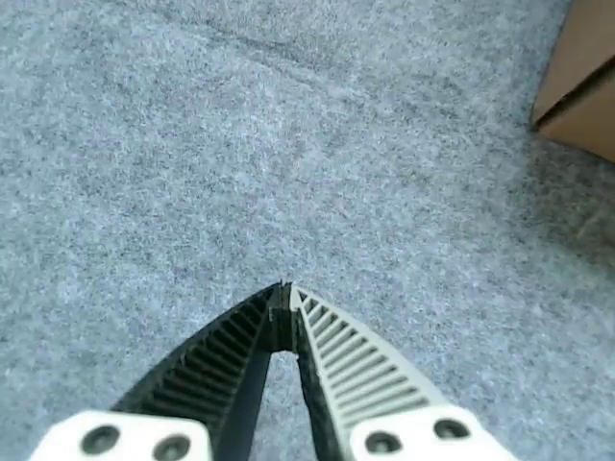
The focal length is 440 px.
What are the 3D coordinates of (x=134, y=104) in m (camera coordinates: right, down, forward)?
(-0.061, -0.044, 0.159)

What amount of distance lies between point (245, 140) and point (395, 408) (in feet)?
0.354

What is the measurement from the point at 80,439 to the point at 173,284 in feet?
0.275

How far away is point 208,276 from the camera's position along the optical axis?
0.494 feet

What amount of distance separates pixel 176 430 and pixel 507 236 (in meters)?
0.127

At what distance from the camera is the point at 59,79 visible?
0.160 meters

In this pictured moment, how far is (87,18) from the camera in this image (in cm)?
16.3

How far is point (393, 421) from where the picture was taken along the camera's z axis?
0.241 feet

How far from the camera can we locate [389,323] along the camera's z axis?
0.149 m

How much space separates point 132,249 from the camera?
0.152 m

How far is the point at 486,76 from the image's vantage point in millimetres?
161

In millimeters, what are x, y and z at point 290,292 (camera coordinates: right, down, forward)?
(-3, 19, 123)

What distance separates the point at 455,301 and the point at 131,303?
111mm

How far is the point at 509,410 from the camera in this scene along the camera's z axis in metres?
0.145

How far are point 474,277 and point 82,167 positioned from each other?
5.64 inches

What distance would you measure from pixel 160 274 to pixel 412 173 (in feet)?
0.313

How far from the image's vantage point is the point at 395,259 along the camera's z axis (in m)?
0.151

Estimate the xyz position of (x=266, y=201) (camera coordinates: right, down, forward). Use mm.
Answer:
(-12, -8, 154)
